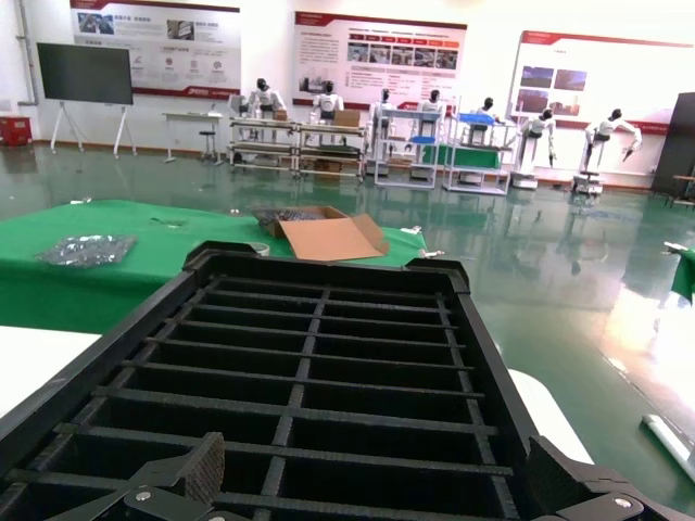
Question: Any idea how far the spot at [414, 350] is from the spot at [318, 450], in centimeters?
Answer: 16.1 cm

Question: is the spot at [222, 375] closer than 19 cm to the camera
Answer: no

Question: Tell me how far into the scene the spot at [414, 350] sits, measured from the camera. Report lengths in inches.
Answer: 16.3 in

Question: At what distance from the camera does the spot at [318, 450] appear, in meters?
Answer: 0.283 m

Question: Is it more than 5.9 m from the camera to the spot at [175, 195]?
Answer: no

